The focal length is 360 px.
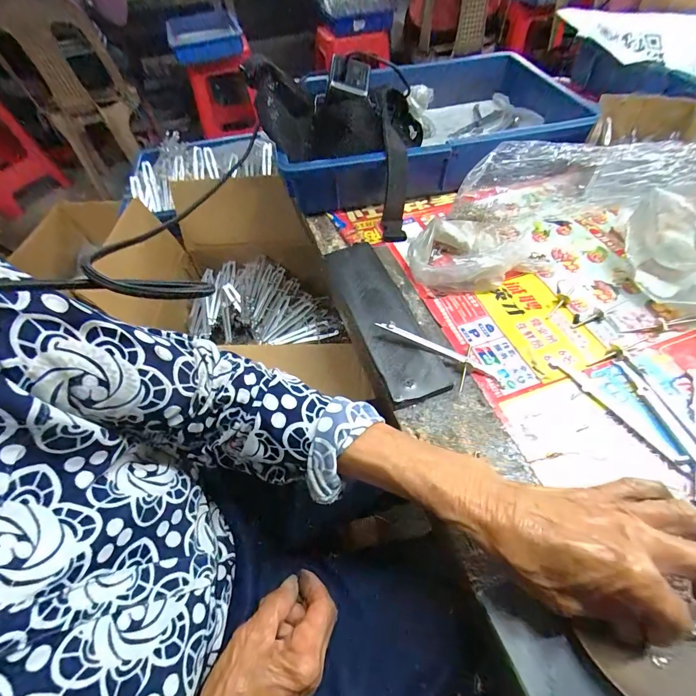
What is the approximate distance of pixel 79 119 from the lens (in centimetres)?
186.6

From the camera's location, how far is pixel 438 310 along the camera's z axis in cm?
38.2

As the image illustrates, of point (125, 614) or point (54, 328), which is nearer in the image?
point (54, 328)

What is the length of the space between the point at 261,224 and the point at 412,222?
1.393ft

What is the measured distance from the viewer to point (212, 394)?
0.244 m

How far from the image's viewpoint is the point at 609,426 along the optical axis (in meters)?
0.299

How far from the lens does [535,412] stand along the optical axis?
30.9 cm

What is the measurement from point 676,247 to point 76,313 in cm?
58.3

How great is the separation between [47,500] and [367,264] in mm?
343

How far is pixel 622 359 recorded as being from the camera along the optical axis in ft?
1.084

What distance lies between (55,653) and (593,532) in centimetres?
28.4

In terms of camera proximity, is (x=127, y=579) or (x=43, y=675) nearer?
(x=43, y=675)

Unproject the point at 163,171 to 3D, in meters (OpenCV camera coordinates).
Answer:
(-0.409, -0.391, 0.796)

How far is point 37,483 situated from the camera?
0.618ft

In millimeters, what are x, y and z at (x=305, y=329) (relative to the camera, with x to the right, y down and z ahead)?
(-77, -34, 651)

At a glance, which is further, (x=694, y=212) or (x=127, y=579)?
(x=694, y=212)

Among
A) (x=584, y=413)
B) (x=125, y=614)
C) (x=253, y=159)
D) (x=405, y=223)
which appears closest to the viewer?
(x=125, y=614)

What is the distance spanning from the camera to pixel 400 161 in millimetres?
453

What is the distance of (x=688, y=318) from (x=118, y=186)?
99.10 inches

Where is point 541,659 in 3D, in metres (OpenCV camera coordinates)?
(0.114, 0.184, 0.212)

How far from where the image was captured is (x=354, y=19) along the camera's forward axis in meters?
2.129

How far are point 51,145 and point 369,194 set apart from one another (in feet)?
8.234

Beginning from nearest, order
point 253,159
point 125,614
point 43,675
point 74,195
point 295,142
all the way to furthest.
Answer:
point 43,675 < point 125,614 < point 295,142 < point 253,159 < point 74,195
